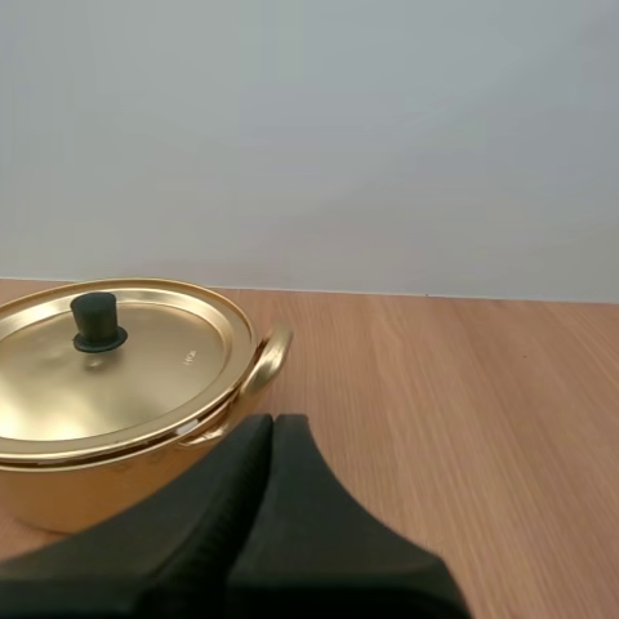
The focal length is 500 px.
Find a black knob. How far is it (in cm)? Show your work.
Position in the image: (96, 323)
Opposite edges: (95, 293), (101, 352)
Span in pixels = sqrt((101 - 95)^2 + (352 - 293)^2) = 59 px
True span ≈ 3.2 cm
Depth = focal length * true span / span in pixels = 500 * 3.2 / 59 = 27.1 cm
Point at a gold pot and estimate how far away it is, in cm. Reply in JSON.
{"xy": [89, 486], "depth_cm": 22.5}
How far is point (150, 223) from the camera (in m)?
0.466
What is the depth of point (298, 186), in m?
0.452
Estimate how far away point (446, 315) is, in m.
0.481
